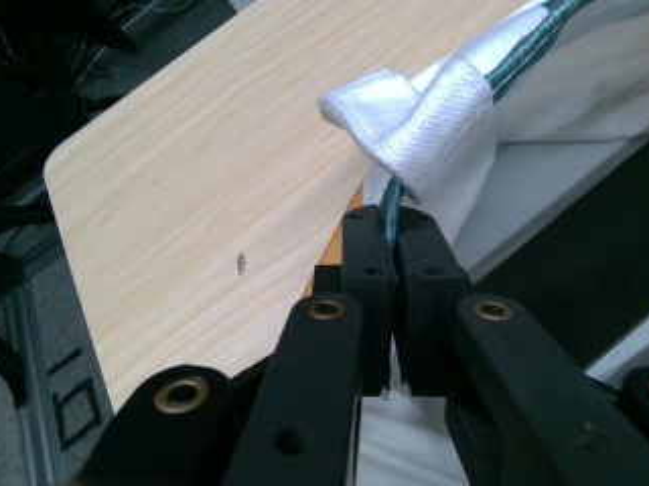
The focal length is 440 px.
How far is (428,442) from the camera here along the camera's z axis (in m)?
0.178

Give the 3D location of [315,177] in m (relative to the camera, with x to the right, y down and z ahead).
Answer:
(-0.005, -0.043, 0.289)

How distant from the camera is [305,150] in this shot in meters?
0.301

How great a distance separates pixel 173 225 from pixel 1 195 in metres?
1.284

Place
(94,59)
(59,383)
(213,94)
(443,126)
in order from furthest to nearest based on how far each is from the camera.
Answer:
(94,59), (59,383), (213,94), (443,126)

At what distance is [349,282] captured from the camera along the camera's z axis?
0.281 feet

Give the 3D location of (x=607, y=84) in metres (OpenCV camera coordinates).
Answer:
(0.145, -0.081, 0.214)

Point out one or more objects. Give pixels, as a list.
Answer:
- green cord (390,207)

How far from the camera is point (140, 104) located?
38.3 cm

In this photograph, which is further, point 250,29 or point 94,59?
point 94,59

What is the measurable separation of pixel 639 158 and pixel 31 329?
4.448 feet

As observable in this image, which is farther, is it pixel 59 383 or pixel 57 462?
pixel 59 383

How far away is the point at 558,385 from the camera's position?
0.185ft

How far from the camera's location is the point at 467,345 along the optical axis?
7.0 centimetres

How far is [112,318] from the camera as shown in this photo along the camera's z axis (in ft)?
0.982

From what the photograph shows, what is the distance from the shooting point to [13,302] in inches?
48.25

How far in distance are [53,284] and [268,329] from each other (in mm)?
1196

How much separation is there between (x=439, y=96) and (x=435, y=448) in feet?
0.465
